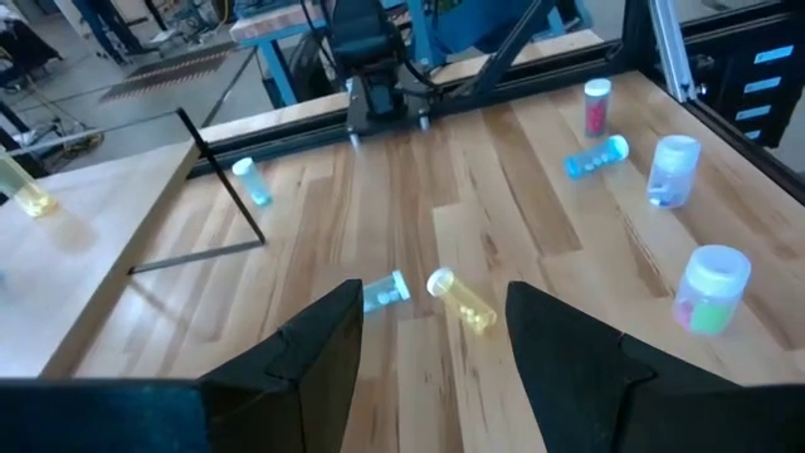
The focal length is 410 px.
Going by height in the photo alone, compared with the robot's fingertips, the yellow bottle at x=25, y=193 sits higher.
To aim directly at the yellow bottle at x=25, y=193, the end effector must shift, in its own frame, down.
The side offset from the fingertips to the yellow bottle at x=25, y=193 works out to 34.6cm to the left.
